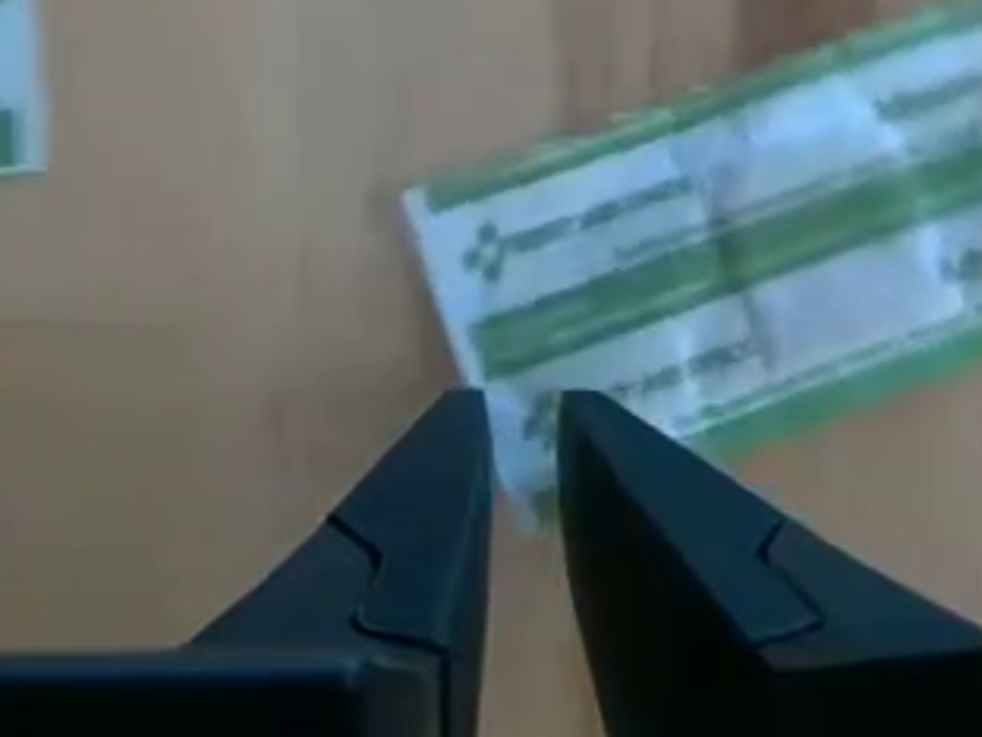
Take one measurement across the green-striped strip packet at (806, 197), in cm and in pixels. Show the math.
True size ≈ 4.0 cm
Endpoints: (758, 74), (883, 391)
Size in the image = √((883 - 758)² + (391 - 74)²) = 341 px
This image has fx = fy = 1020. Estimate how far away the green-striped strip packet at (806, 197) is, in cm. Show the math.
Depth = focal length · true size / size in the image = 1020 · 4.0 / 341 = 12.0 cm
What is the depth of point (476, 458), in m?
0.09
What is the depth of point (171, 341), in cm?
12.1
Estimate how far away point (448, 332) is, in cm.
12.0
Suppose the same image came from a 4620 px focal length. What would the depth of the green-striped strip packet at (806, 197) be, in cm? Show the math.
Depth = focal length · true size / size in the image = 4620 · 4.0 / 341 = 54.2 cm
